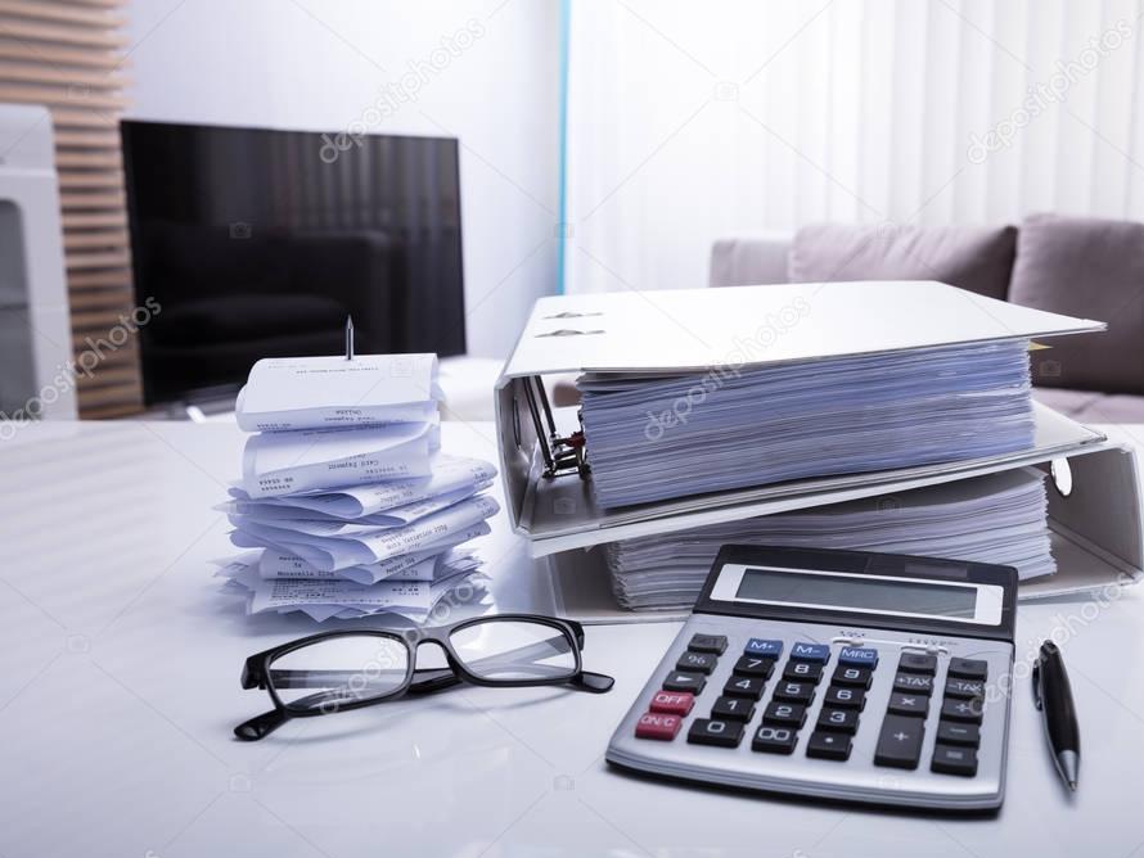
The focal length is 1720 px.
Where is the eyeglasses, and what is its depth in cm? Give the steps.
Pixel: (411, 667)
Edge pixels: (243, 686), (582, 644)
Apparent size = √((582 − 243)² + (686 − 644)²) = 342 px
Actual size ≈ 14.2 cm
Depth = focal length × actual size ÷ apparent size = 1720 × 14.2 ÷ 342 = 71.4 cm
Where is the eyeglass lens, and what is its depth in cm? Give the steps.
Pixel: (339, 672)
Edge pixels: (274, 685), (406, 659)
Apparent size = √((406 − 274)² + (685 − 659)²) = 135 px
Actual size ≈ 5.5 cm
Depth = focal length × actual size ÷ apparent size = 1720 × 5.5 ÷ 135 = 70.1 cm
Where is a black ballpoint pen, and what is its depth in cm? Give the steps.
Pixel: (1058, 710)
Edge pixels: (1044, 641), (1073, 790)
Apparent size = √((1073 − 1044)² + (790 − 641)²) = 152 px
Actual size ≈ 5.8 cm
Depth = focal length × actual size ÷ apparent size = 1720 × 5.8 ÷ 152 = 65.6 cm
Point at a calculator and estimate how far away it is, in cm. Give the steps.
Pixel: (836, 680)
Edge pixels: (638, 699), (1009, 667)
Apparent size = √((1009 − 638)² + (699 − 667)²) = 372 px
Actual size ≈ 14.3 cm
Depth = focal length × actual size ÷ apparent size = 1720 × 14.3 ÷ 372 = 66.1 cm
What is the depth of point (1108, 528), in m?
0.842
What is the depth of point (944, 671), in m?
0.673
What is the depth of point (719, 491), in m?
0.794
